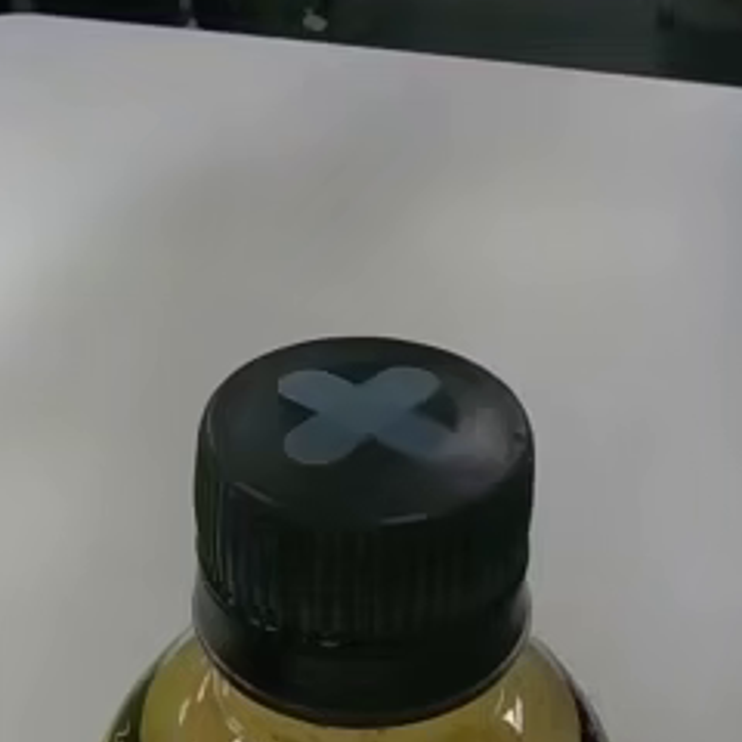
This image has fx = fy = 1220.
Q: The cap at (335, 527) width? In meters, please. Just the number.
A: 0.029
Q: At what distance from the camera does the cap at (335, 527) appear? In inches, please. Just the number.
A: 3.8
